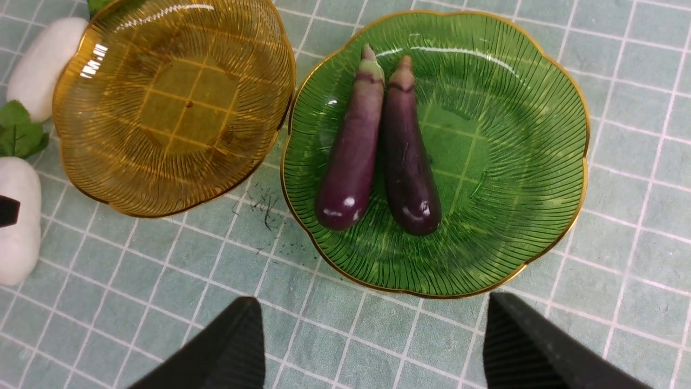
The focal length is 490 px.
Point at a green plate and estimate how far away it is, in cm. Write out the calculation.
Pixel: (502, 109)
Edge pixels: (285, 144), (586, 163)
Size in the image = √((586 − 285)² + (163 − 144)²) = 302 px
True size ≈ 24.5 cm
Depth = focal length × true size ÷ size in the image = 490 × 24.5 ÷ 302 = 39.8 cm
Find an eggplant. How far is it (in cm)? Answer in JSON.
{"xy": [341, 201], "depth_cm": 39.7}
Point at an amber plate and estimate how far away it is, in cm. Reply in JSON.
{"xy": [176, 87], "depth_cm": 50.7}
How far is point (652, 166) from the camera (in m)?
0.399
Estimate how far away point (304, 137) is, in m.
0.439
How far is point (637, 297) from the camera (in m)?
0.379
